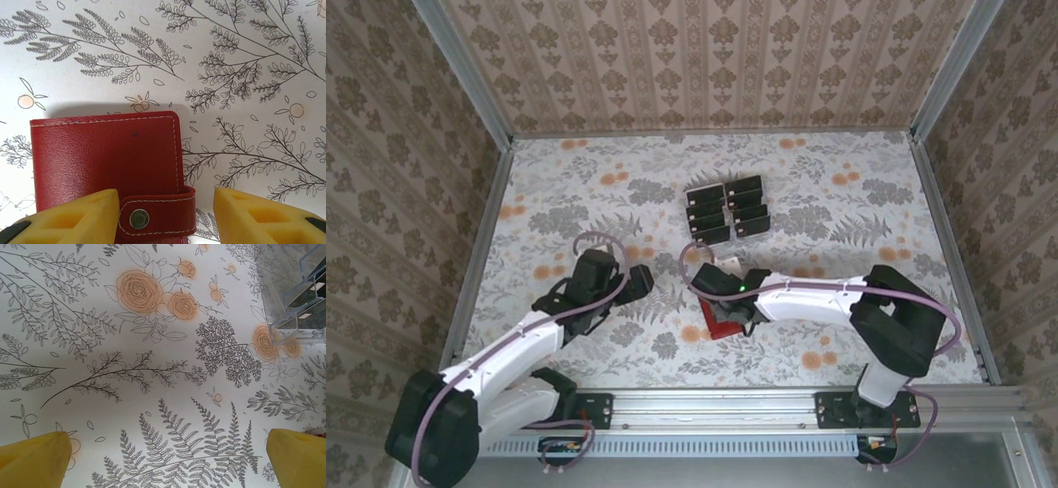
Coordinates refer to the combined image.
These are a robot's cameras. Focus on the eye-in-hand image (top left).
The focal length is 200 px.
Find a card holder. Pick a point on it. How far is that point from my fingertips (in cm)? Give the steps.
Where the fingertips would meet: at (166, 197), depth ~ 9.3 cm
Card holder: at (107, 157), depth ~ 9.5 cm
Ahead = object depth - fingertip depth = 9.5 - 9.3 = 0.2 cm
Right of the fingertips ~ -2.9 cm
Down from the fingertips ~ -1.8 cm
Distance = sqrt(ahead**2 + right**2 + down**2) = sqrt(0.2**2 + (-2.9)**2 + (-1.8)**2) = 3.4 cm
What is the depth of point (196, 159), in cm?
11.7
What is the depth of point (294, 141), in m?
0.121
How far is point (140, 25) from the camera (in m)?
0.115
